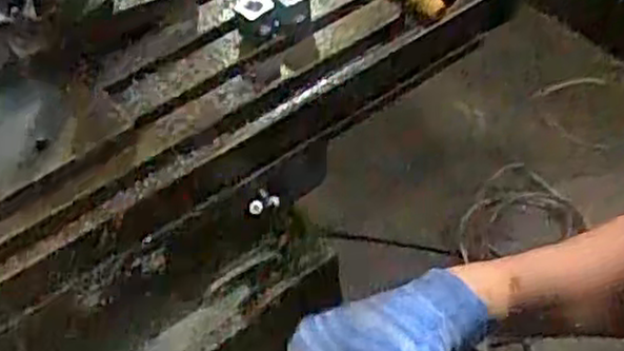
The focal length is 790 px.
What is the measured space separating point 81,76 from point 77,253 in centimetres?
15.8

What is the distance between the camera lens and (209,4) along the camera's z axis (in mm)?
706

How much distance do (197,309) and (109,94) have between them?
0.20m

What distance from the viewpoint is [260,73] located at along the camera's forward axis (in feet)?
2.17

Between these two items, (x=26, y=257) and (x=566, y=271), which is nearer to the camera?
(x=566, y=271)

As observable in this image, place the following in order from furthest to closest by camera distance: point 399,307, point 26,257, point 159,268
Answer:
1. point 159,268
2. point 26,257
3. point 399,307

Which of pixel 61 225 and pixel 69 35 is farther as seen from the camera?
pixel 69 35

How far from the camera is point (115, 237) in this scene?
59.0 cm

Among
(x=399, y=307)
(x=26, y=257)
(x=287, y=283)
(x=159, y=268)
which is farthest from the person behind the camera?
(x=287, y=283)

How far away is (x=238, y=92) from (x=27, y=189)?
182 mm

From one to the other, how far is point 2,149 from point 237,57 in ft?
0.67

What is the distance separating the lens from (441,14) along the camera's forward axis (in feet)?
2.26

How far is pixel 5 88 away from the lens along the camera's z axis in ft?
2.00

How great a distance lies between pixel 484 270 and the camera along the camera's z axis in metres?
0.45

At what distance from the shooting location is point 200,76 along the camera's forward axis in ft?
2.17

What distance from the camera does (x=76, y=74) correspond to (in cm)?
65.0

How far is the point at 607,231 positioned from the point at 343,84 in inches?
10.46

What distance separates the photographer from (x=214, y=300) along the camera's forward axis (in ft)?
2.29

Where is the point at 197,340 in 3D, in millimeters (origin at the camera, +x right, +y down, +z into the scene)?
(-100, 144, 684)

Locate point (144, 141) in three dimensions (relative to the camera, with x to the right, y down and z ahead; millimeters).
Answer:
(-130, -26, 613)

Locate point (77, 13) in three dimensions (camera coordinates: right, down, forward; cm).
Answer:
(-19.3, -13.3, 64.5)

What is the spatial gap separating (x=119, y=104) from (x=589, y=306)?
0.38m

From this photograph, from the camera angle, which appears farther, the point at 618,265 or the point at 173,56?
the point at 173,56
